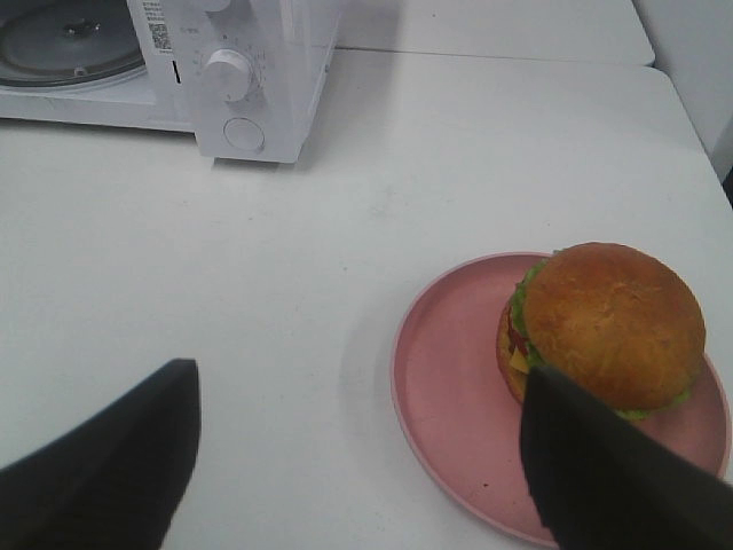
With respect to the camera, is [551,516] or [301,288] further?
[301,288]

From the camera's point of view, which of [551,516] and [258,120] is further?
[258,120]

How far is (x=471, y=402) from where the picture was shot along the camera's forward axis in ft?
1.267

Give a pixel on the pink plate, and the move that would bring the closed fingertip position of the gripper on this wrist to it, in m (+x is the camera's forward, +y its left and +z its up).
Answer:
[447, 379], offset (0.276, -0.055, -0.056)

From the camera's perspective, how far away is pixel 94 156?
0.558 m

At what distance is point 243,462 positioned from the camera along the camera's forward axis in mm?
362

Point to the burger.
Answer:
[606, 327]

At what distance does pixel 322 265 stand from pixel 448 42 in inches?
14.83

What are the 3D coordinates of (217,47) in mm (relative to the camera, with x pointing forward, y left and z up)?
(446, 116, 159)

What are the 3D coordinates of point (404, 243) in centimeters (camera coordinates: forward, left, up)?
(48.3, -3.2, 0.8)

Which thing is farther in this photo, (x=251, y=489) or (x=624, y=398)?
(x=251, y=489)

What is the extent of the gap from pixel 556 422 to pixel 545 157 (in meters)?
0.486

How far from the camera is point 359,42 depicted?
700 millimetres

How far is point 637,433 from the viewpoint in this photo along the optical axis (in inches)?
3.71

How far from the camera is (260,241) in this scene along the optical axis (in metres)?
0.485

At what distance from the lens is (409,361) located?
40.3 cm

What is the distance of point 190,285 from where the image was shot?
0.453 meters

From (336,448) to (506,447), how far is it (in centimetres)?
10.9

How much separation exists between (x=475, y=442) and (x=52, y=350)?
0.997 ft
